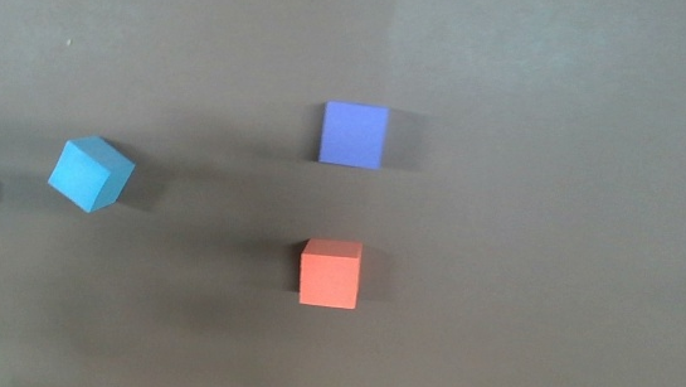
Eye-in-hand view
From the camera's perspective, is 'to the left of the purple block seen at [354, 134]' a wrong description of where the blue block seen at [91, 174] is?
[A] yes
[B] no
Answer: [B] no
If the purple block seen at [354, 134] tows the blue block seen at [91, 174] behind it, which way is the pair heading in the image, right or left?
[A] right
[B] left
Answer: [A] right
